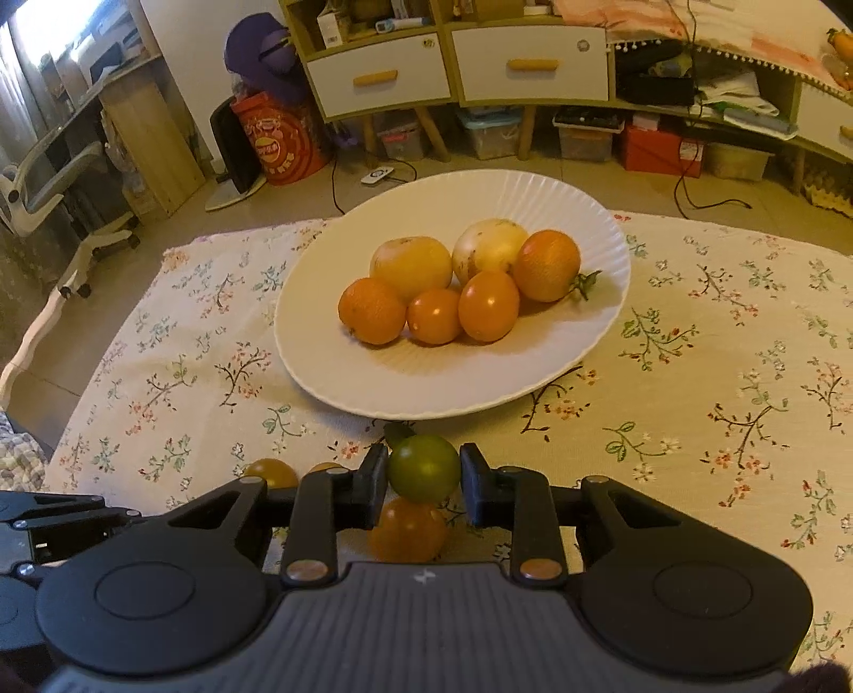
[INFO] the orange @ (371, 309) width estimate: 4 centimeters
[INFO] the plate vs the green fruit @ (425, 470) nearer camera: The green fruit
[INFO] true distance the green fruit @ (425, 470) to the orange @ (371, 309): 10 centimeters
